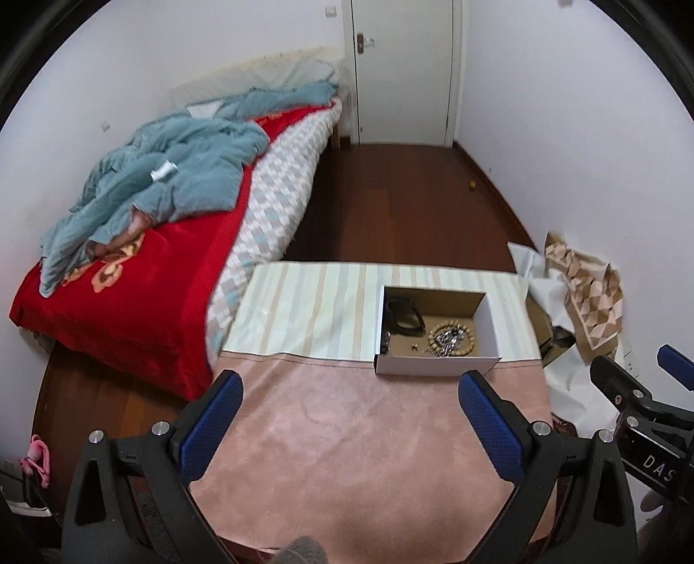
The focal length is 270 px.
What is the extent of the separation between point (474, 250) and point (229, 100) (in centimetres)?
210.8

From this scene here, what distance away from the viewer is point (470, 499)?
260mm

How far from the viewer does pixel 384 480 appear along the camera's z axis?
294 millimetres

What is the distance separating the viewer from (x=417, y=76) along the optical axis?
156.6cm

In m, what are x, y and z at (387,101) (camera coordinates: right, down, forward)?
(0.327, -1.612, 1.782)

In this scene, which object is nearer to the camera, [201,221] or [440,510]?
[440,510]

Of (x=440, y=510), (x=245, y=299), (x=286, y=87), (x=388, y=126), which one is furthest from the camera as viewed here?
(x=388, y=126)

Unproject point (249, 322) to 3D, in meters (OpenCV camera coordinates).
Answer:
(-0.183, 0.051, 0.464)

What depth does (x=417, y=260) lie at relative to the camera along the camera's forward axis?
45.86 inches

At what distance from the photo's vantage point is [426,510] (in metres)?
0.260

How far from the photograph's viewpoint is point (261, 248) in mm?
580

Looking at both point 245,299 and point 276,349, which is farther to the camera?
point 245,299

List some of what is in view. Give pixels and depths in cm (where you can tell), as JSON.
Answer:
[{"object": "pink cloth", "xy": [356, 438], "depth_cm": 33.6}, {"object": "wooden bead bracelet", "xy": [451, 336]}, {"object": "striped cloth", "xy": [312, 304], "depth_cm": 48.5}, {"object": "black band", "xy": [404, 317]}, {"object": "bed", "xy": [143, 269], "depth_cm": 48.9}, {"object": "open white cardboard box", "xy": [434, 365], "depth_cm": 35.1}]

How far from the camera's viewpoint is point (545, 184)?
3.031ft

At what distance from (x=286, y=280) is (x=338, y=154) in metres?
1.811

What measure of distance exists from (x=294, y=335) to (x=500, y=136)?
1682 mm

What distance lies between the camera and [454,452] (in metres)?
0.310

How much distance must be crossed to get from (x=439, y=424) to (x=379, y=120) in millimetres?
2330
